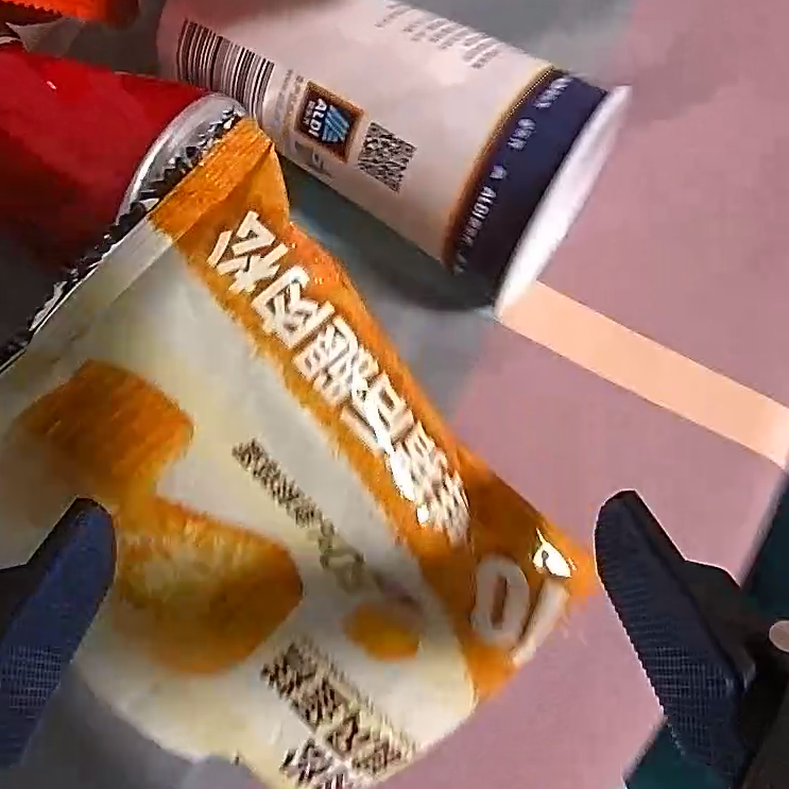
the blue label seen at <534, 140> breadth	13 millimetres.
distance from camera to the blue label seen at <534, 140>	112 millimetres.
